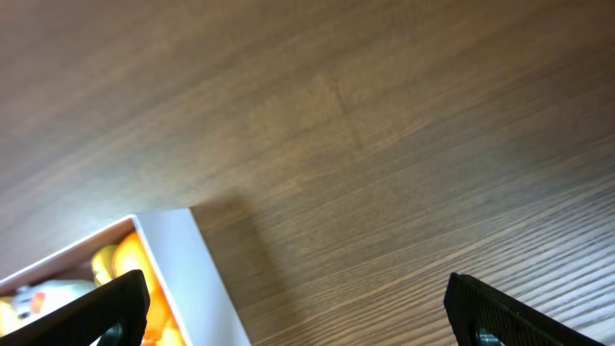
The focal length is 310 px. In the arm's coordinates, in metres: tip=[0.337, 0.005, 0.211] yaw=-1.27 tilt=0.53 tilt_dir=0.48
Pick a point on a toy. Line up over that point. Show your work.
Toy: pixel (103, 258)
Spot straight below the gripper: (328, 227)
Gap right in the picture ≈ -0.208 m
Gap up in the picture ≈ -0.031 m
Picture right, in the arm's axes = (cos(yaw), sin(yaw)) = (cos(-1.27), sin(-1.27)) = (0.296, -0.955)
Picture up, in the arm's axes = (-sin(yaw), cos(yaw)) = (0.955, 0.296)
Move = gap right × picture right + gap up × picture up = -0.208 × (0.296, -0.955) + (-0.031) × (0.955, 0.296) = (-0.091, 0.189) m
New position = tip + move = (0.337, 0.005) + (-0.091, 0.189) = (0.246, 0.194) m
Length of the move = √((-0.091)² + 0.189²) = 0.210 m
Lined up to begin with (within 0.02 m)? 0.210 ≥ 0.02, so no
